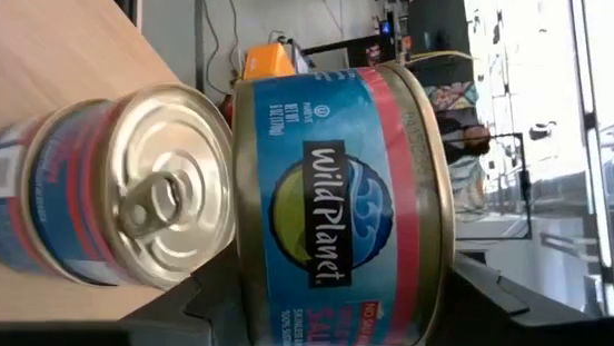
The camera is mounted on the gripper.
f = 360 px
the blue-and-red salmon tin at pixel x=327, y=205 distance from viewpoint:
78 millimetres.
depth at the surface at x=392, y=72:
94 millimetres.
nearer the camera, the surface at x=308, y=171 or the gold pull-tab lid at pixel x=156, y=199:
The surface at x=308, y=171.
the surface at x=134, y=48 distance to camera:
248 millimetres.
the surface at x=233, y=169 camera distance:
81 millimetres.
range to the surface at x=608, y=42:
3271 millimetres.
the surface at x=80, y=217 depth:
122 millimetres.
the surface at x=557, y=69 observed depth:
3472 millimetres.
